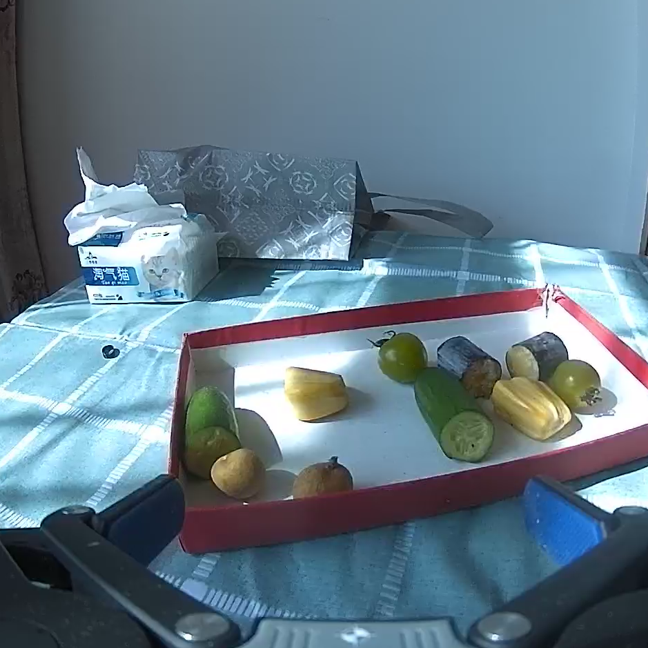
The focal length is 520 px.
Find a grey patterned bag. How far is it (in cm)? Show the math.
Position in the image: (276, 207)
Edges: (254, 258), (265, 153)
Size in the image = sqrt((265 - 254)^2 + (258 - 153)^2) = 106 px
Actual size: about 12.4 cm
Distance = focal length * actual size / size in the image = 520 * 12.4 / 106 = 60.8 cm
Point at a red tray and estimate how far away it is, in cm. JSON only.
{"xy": [230, 524], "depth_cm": 23.1}
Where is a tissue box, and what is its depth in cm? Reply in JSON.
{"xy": [165, 263], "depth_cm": 48.8}
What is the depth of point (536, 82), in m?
0.696
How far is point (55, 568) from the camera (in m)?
0.083
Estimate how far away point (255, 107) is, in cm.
82.4
